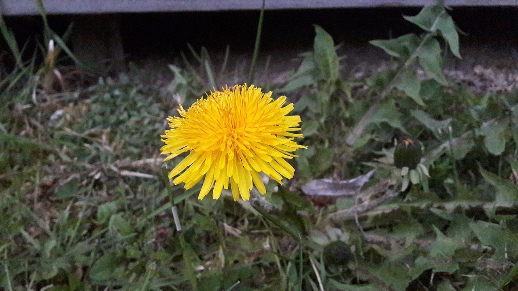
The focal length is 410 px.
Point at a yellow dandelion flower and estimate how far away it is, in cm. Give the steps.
Location: (233, 141)
Endpoints: (162, 152), (299, 128)
Span in the image = √((299 − 162)² + (152 − 128)²) = 139 px
Physical span ≈ 4.1 cm
Distance from the camera = focal length × physical span / span in the image = 410 × 4.1 / 139 = 12.1 cm
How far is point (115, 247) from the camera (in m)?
0.154
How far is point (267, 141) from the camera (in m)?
0.117
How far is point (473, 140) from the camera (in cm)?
16.3
